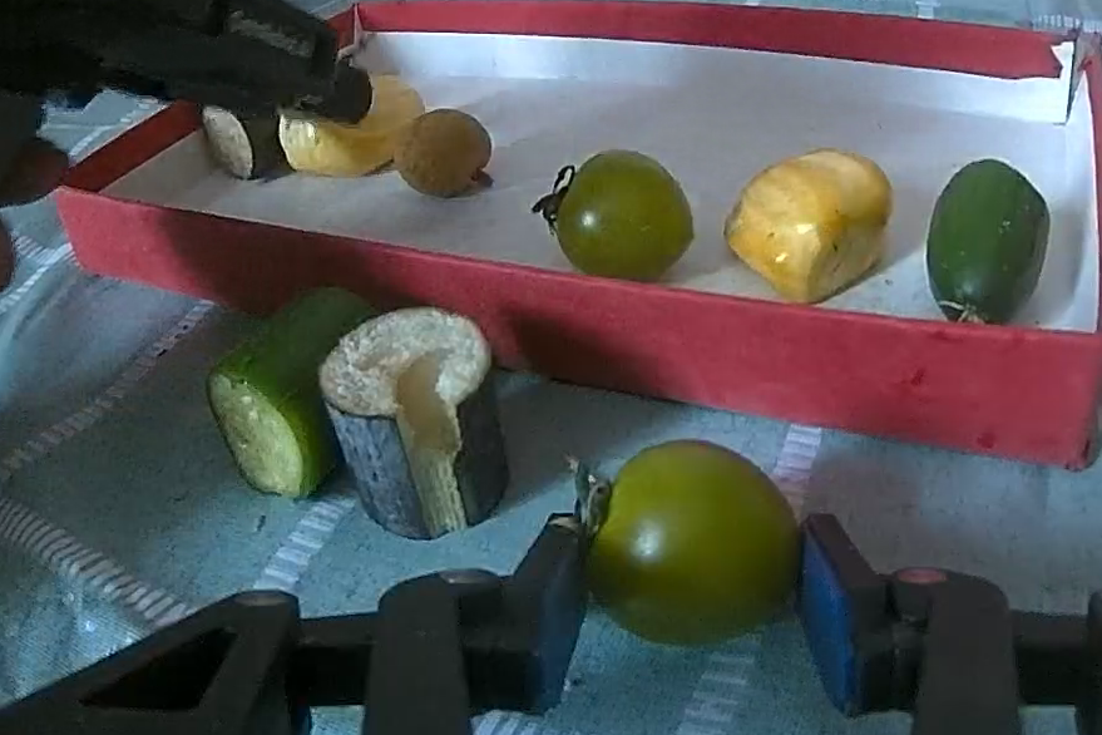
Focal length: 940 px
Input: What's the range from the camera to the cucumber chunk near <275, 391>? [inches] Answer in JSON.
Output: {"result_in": 7.0}
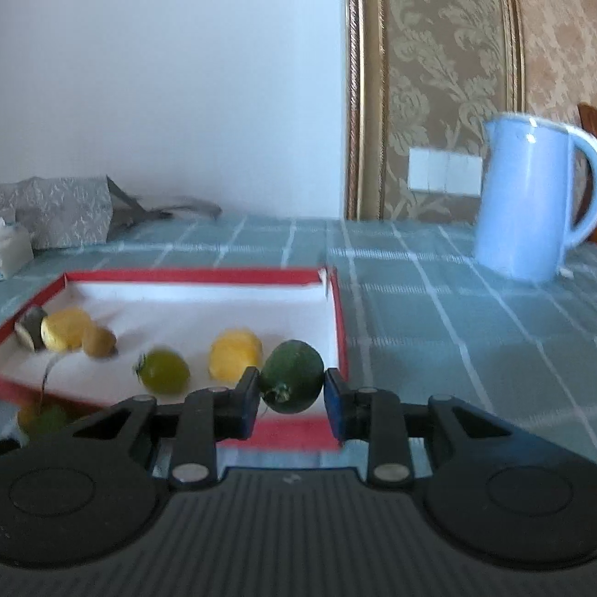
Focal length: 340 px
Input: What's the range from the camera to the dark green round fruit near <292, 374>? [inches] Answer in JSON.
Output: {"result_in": 5.1}
